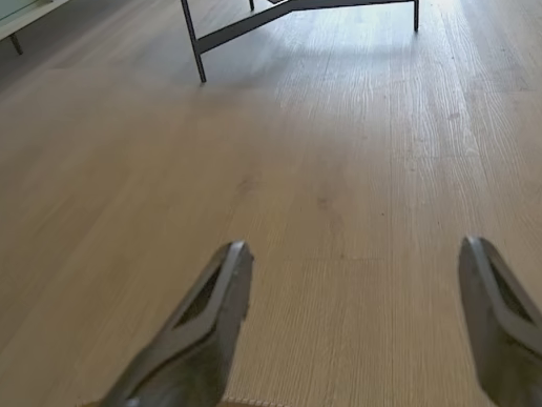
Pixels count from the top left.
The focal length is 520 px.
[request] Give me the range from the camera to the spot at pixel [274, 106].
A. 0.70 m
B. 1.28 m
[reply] B.
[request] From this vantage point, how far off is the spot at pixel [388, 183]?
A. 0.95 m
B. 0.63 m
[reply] A.
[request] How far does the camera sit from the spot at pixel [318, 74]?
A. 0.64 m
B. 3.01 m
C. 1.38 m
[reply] C.
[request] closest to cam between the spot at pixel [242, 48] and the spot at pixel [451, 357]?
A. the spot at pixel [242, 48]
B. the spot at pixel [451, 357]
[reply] B.
